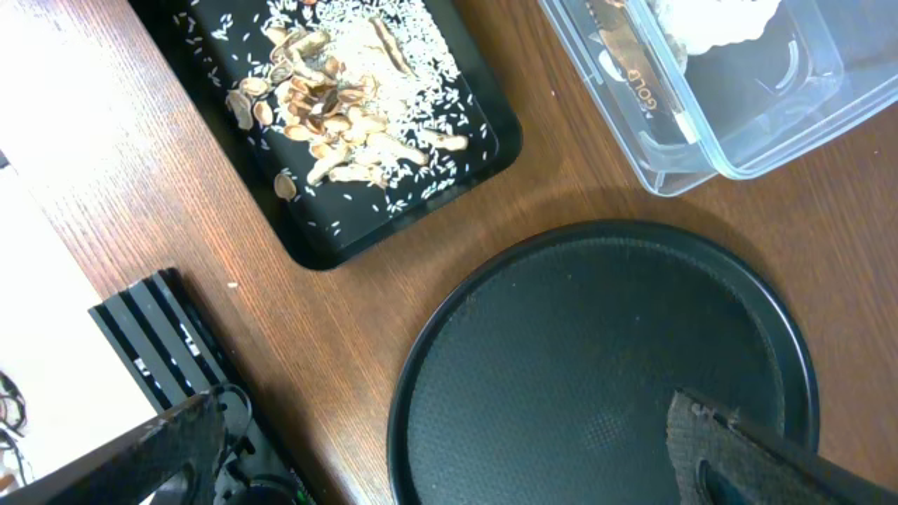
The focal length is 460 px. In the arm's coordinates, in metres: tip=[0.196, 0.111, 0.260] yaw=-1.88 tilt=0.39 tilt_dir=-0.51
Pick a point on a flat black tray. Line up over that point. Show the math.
Flat black tray: pixel (470, 169)
Where the gripper would land: (420, 269)
Offset right in the picture ~ 0.038 m
Offset up in the picture ~ 0.080 m
Picture right, in the arm's axes = (cos(yaw), sin(yaw)) = (cos(-1.88), sin(-1.88)) = (-0.304, -0.953)
Picture up, in the arm's axes = (-sin(yaw), cos(yaw)) = (0.953, -0.304)
Move = offset right * picture right + offset up * picture up = 0.038 * (-0.304, -0.953) + 0.080 * (0.953, -0.304) = (0.065, -0.061) m
Target = tip + move = (0.196, 0.111) + (0.065, -0.061) = (0.261, 0.050) m
Length of the move = sqrt(0.065**2 + (-0.061)**2) = 0.089 m
Lined up before moving (within 0.02 m)? 0.089 >= 0.02, so no
